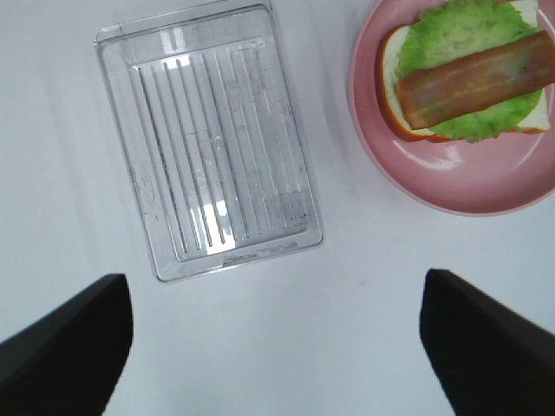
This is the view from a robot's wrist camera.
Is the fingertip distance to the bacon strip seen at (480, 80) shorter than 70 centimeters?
yes
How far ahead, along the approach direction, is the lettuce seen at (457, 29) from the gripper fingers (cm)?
approx. 26.2 centimeters
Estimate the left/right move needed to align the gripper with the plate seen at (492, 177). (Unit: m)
right by 0.189 meters
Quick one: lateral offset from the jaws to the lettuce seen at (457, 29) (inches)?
right by 5.8 inches
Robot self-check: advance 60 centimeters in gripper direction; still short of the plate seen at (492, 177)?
no
